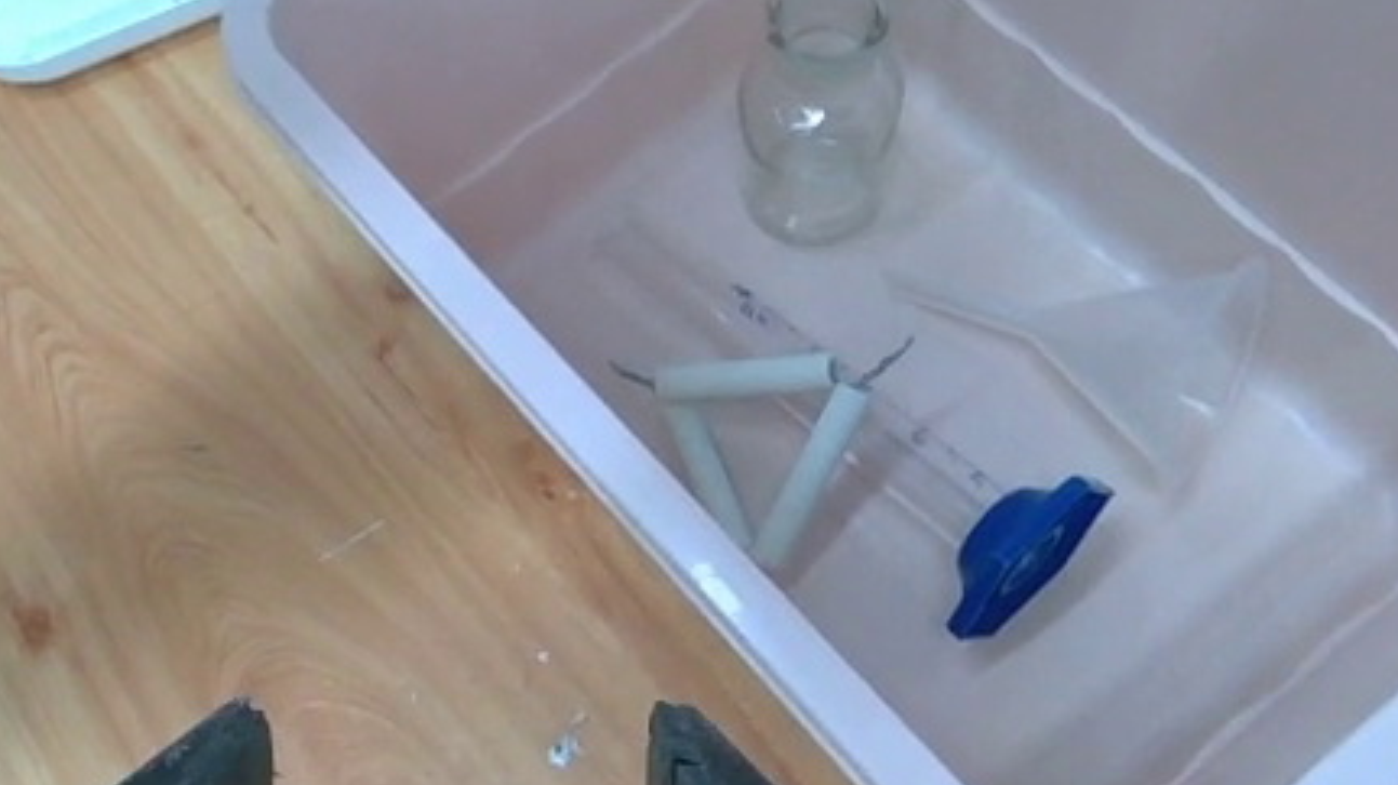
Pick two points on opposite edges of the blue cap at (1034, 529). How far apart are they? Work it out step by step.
Real size ≈ 4.6 cm
Edges: (954, 610), (1085, 479)
Size in pixels = √((1085 − 954)² + (610 − 479)²) = 185 px
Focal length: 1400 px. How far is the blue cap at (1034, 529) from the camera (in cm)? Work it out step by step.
Depth = focal length × real size / size in pixels = 1400 × 4.6 / 185 = 34.8 cm
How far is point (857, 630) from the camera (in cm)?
39.2
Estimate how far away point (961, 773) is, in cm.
37.5
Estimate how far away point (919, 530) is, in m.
0.399
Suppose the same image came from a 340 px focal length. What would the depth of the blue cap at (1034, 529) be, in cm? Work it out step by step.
Depth = focal length × real size / size in pixels = 340 × 4.6 / 185 = 8.5 cm
